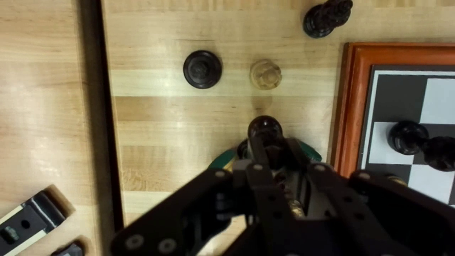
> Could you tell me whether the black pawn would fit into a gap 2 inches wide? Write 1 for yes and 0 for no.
1
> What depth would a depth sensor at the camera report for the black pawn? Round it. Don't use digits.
nine inches
